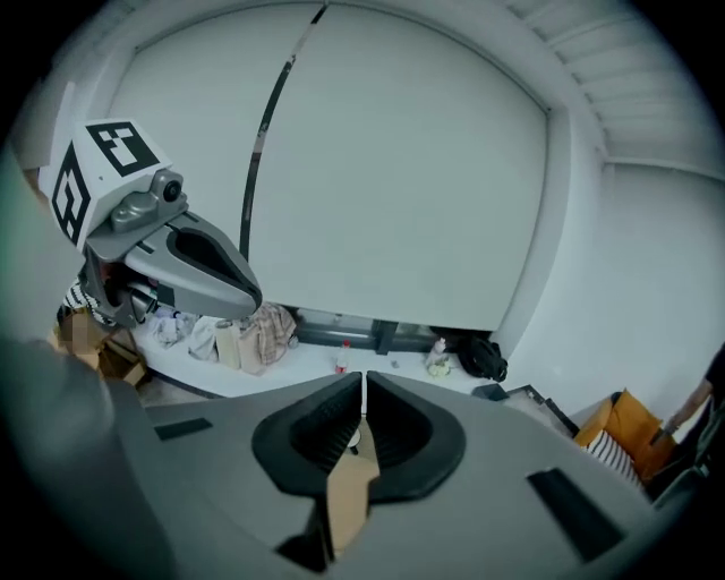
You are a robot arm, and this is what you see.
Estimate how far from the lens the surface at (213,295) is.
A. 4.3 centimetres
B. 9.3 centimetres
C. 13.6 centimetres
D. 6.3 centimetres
B
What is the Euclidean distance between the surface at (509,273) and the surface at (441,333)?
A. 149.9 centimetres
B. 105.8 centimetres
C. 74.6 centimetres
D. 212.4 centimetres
C
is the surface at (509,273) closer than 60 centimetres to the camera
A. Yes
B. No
B
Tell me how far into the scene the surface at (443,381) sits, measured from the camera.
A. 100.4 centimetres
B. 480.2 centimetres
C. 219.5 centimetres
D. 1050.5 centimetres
A
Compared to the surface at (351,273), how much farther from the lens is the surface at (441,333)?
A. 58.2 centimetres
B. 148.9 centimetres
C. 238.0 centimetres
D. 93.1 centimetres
A
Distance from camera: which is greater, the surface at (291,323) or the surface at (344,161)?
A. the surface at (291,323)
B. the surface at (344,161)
A
